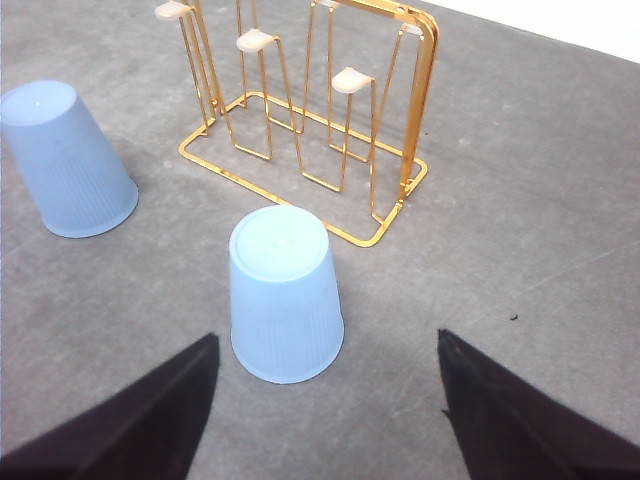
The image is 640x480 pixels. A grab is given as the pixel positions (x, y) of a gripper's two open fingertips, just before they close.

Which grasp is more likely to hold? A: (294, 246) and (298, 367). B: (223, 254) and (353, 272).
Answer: B

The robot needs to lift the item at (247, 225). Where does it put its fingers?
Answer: [[213, 291], [350, 277]]

